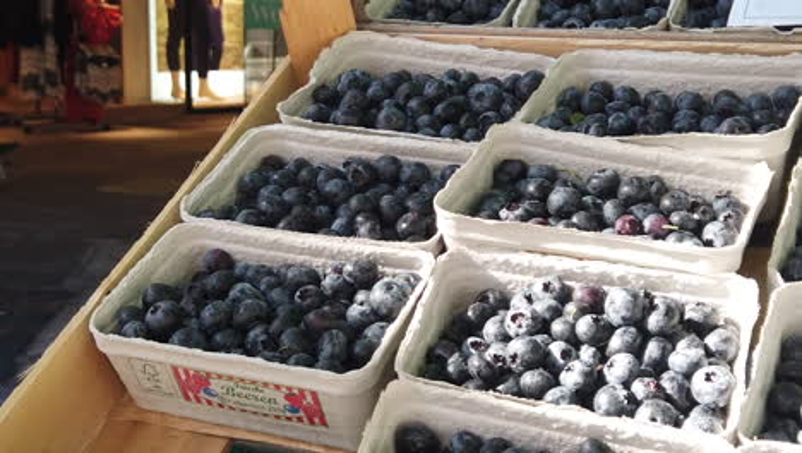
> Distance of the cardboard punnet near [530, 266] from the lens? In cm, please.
73.7cm
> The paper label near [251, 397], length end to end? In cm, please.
7.5cm
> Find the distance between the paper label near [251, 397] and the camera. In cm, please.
70.5cm
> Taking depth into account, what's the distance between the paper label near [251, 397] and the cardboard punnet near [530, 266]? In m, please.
0.154m
